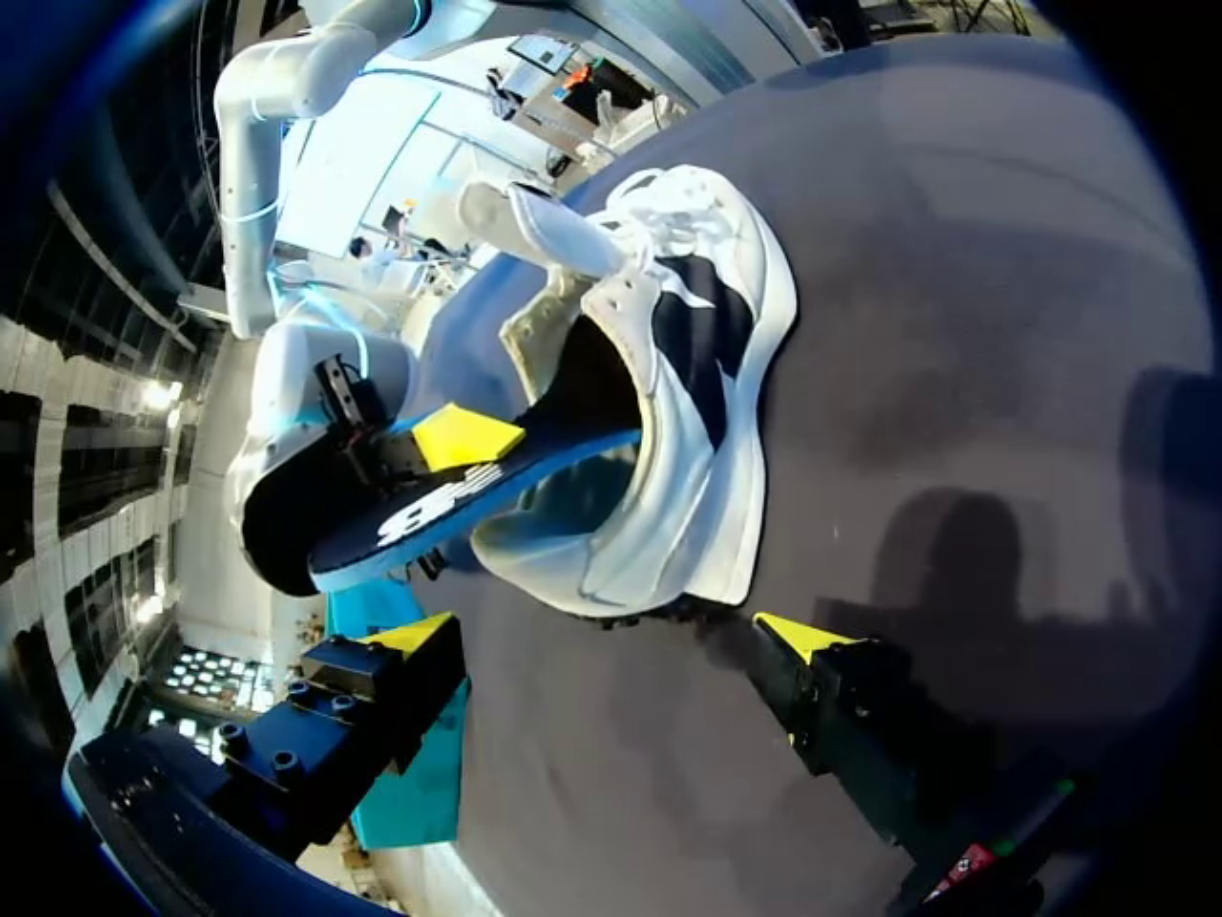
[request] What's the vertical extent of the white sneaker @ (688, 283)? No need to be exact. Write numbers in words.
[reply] one hundred thirty-eight millimetres
